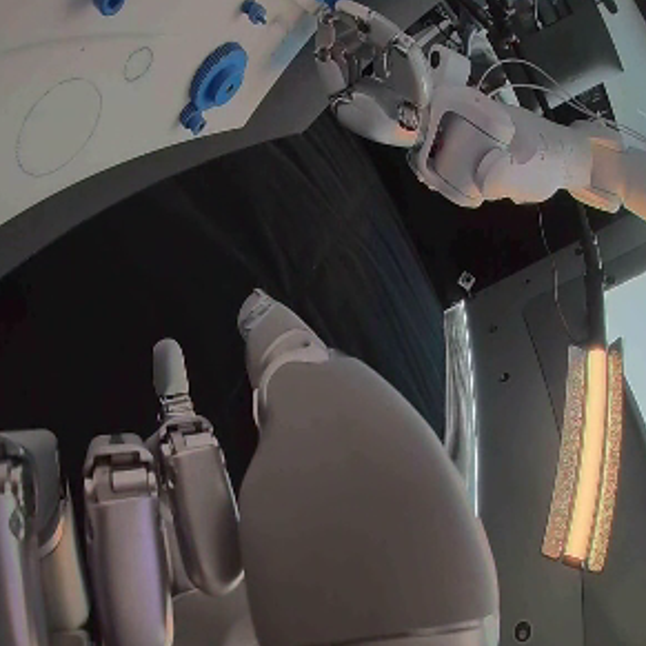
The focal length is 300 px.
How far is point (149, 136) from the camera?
9.26 inches

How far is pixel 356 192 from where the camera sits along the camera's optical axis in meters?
2.148

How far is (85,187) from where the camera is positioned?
0.216m

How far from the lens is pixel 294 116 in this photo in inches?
23.45

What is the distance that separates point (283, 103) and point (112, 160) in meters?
0.353

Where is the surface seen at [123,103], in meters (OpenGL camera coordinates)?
(-0.133, 0.139, -0.172)

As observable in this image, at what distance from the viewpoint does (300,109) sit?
0.591 m

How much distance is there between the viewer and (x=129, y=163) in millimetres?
256

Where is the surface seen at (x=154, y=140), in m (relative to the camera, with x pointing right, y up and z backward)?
(-0.152, 0.150, -0.248)

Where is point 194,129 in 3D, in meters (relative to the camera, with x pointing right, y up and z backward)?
(-0.116, 0.159, -0.263)

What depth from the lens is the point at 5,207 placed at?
0.401 feet

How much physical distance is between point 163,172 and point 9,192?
22.9 centimetres

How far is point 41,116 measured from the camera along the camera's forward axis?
0.111 meters

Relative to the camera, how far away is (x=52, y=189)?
15.9 centimetres

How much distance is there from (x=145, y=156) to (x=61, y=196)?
0.343 feet
